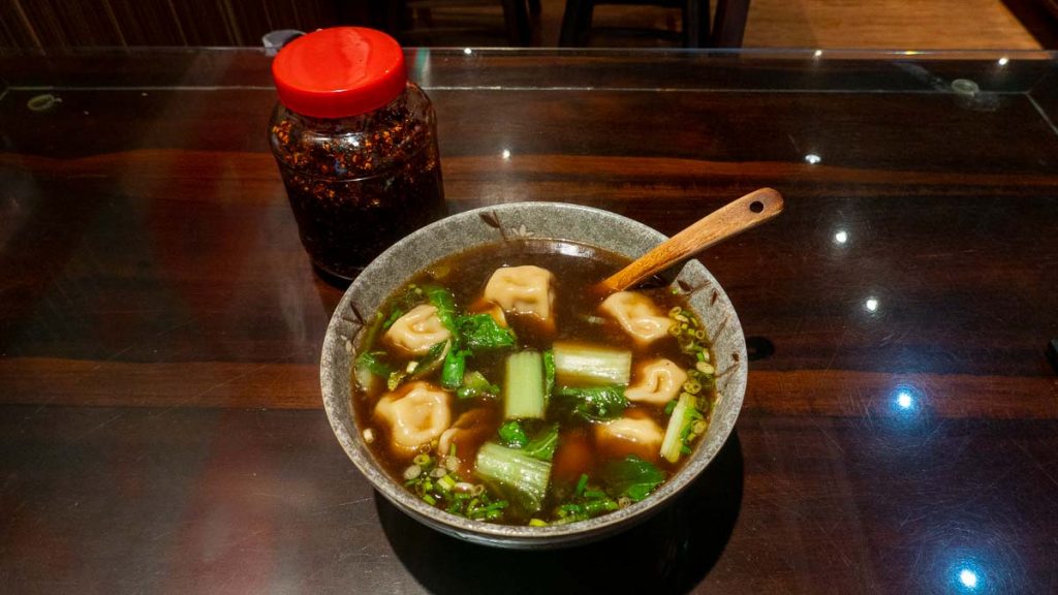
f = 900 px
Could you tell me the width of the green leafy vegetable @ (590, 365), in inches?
0.8 inches
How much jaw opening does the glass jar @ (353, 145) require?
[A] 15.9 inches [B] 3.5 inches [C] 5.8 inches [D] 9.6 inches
B
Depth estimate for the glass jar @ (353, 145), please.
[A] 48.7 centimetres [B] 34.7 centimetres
A
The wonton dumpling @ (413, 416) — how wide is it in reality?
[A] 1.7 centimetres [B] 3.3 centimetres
B
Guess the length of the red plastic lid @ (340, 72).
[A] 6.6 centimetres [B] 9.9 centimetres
A
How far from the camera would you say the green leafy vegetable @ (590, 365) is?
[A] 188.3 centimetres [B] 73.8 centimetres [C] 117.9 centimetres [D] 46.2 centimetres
D
